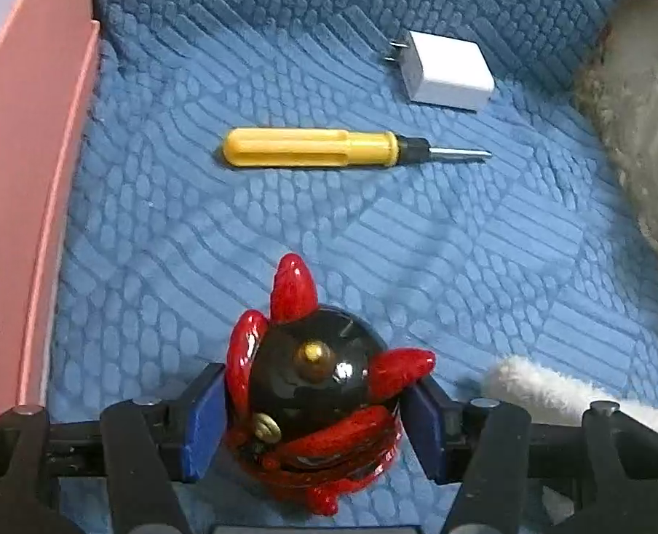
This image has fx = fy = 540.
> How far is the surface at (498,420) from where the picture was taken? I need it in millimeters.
100
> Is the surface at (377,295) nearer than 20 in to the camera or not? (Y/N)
Y
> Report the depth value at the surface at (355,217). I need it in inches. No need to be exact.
11
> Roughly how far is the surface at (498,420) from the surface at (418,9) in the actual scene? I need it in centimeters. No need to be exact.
31
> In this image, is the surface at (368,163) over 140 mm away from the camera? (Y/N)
Y
